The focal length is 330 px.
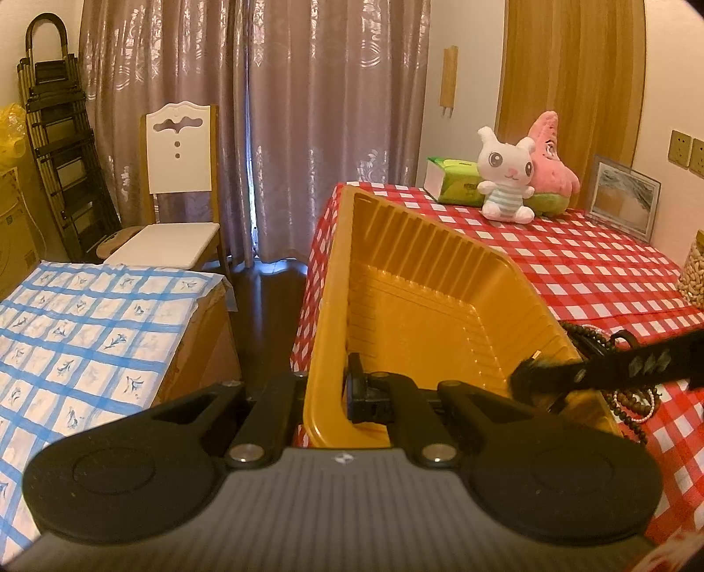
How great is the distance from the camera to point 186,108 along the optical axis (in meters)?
1.089

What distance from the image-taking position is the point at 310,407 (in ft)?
0.313

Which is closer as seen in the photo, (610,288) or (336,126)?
(610,288)

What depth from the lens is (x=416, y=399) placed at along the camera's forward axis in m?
0.085

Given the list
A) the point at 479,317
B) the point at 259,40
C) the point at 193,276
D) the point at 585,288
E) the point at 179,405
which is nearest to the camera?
the point at 179,405

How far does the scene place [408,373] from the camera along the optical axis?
222mm

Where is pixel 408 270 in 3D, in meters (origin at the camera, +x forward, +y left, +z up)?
(0.324, -0.065, 0.007)

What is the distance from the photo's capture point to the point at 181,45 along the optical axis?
112.3 centimetres

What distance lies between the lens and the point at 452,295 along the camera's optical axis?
1.091ft

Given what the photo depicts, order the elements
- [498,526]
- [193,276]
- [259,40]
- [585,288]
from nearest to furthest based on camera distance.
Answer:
[498,526]
[585,288]
[193,276]
[259,40]

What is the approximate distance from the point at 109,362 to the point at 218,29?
55.99 inches

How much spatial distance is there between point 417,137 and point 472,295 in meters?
1.238

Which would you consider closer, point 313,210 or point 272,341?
point 272,341

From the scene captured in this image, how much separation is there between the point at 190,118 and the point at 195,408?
136.6 centimetres

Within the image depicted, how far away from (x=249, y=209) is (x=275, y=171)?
0.241 metres

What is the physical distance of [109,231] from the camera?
5.189 ft

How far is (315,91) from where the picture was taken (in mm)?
1294

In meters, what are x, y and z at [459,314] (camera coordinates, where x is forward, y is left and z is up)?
(0.310, -0.114, -0.036)

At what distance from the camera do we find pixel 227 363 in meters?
0.953

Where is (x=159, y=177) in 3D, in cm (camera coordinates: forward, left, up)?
(121.2, 79.7, 43.3)

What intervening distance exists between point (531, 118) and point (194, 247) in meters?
1.141

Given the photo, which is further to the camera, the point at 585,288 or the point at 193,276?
the point at 193,276

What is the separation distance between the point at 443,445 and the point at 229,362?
3.348 feet
